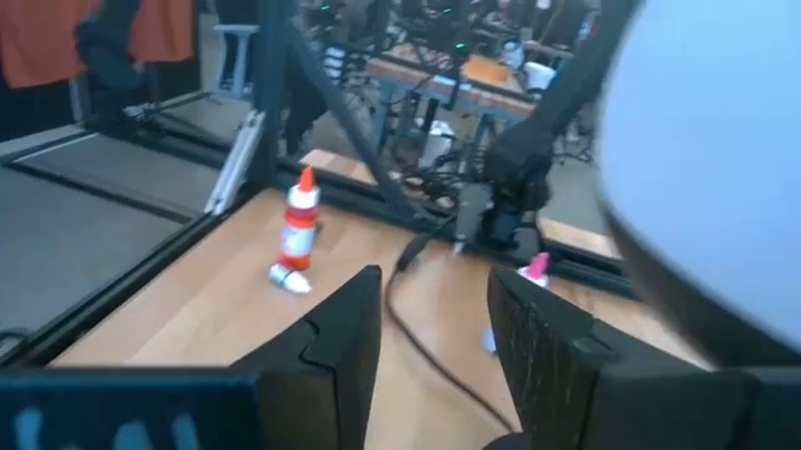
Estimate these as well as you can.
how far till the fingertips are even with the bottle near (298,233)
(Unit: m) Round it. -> 0.30 m.
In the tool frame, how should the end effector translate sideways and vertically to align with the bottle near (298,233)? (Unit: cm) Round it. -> 12 cm to the left / 10 cm down.
